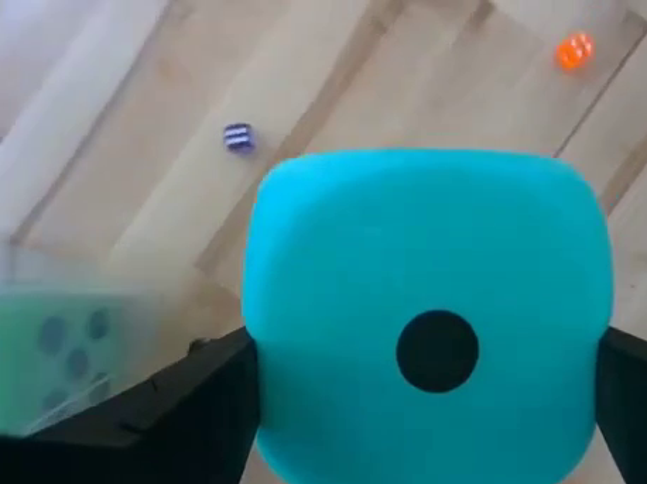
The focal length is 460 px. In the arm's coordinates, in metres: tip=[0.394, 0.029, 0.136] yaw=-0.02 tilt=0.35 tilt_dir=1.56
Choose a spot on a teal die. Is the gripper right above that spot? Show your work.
Teal die: at (430, 284)
Where the gripper would land: (427, 337)
Offset right in the image: about 0.000 m
Offset up in the image: about 0.013 m
Image right, in the arm's axes = (cos(yaw), sin(yaw)) = (cos(-0.02), sin(-0.02)) = (1.000, -0.020)
Image up, in the arm's axes = (-sin(yaw), cos(yaw)) = (0.020, 1.000)
Move = offset right * image right + offset up * image up = 0.000 * (1.000, -0.020) + 0.013 * (0.020, 1.000) = (0.000, 0.013) m
Target = tip + move = (0.394, 0.029) + (0.000, 0.013) = (0.394, 0.042) m
Length of the move = sqrt(0.000^2 + 0.013^2) = 0.013 m
Lined up (within 0.02 m)? 0.013 < 0.02, so yes
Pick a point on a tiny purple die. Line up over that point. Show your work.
Tiny purple die: at (238, 131)
Where the gripper would land: (427, 337)
Offset right in the image: about -0.091 m
Offset up in the image: about 0.088 m
Image right, in the arm's axes = (cos(yaw), sin(yaw)) = (cos(-0.02), sin(-0.02)) = (1.000, -0.020)
Image up, in the arm's axes = (-sin(yaw), cos(yaw)) = (0.020, 1.000)
Move = offset right * image right + offset up * image up = -0.091 * (1.000, -0.020) + 0.088 * (0.020, 1.000) = (-0.089, 0.090) m
Target = tip + move = (0.394, 0.029) + (-0.089, 0.090) = (0.305, 0.119) m
Length of the move = sqrt((-0.089)^2 + 0.090^2) = 0.127 m
Lined up to begin with (within 0.02 m)? 0.127 >= 0.02, so no
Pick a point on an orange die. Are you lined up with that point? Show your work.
Orange die: at (577, 47)
Where the gripper would land: (427, 337)
Offset right in the image: about 0.096 m
Offset up in the image: about 0.137 m
Image right, in the arm's axes = (cos(yaw), sin(yaw)) = (cos(-0.02), sin(-0.02)) = (1.000, -0.020)
Image up, in the arm's axes = (-sin(yaw), cos(yaw)) = (0.020, 1.000)
Move = offset right * image right + offset up * image up = 0.096 * (1.000, -0.020) + 0.137 * (0.020, 1.000) = (0.099, 0.135) m
Target = tip + move = (0.394, 0.029) + (0.099, 0.135) = (0.493, 0.164) m
Length of the move = sqrt(0.099^2 + 0.135^2) = 0.167 m
Lined up (within 0.02 m)? 0.167 >= 0.02, so no
